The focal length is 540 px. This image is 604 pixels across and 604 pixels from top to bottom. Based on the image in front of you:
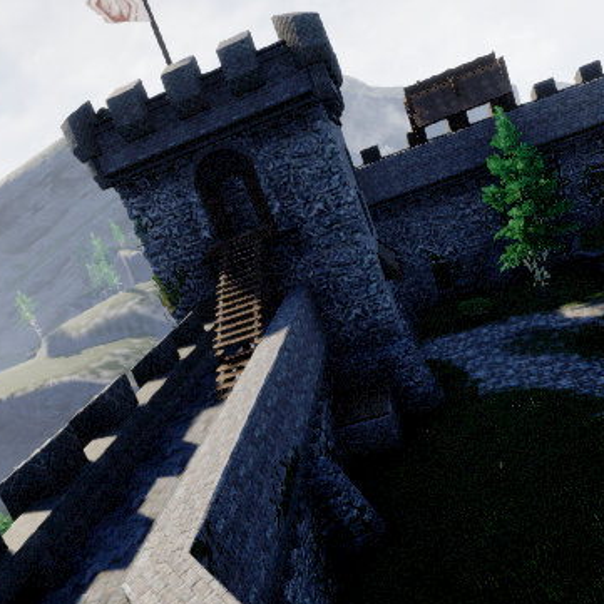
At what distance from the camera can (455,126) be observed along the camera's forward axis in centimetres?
3791

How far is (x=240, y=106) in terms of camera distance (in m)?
21.7

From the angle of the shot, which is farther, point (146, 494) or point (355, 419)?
point (355, 419)

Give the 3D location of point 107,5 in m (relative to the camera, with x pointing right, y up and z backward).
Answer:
(-7.54, 11.49, -20.42)

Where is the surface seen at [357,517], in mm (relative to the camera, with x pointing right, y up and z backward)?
(1666, -6590, -16554)

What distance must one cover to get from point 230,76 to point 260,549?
17343 mm

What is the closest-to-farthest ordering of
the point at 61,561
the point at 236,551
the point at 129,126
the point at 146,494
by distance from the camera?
the point at 236,551
the point at 61,561
the point at 146,494
the point at 129,126

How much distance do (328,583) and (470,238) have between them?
87.1ft

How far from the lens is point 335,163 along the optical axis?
879 inches

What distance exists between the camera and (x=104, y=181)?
75.9 ft

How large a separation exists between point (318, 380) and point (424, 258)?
66.0 ft

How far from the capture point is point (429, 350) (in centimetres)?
2969

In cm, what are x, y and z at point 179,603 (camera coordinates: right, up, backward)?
(-162, -395, -710)

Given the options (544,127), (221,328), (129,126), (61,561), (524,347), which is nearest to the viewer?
(61,561)

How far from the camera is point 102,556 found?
1078 centimetres

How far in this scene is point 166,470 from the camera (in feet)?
44.1

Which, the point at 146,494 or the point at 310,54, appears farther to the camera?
the point at 310,54

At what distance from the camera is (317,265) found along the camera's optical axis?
930 inches

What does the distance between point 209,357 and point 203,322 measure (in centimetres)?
319

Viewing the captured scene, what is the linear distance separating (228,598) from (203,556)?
1.71 metres

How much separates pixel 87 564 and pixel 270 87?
1769cm

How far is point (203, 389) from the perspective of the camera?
1845cm

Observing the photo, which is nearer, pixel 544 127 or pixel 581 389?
pixel 581 389
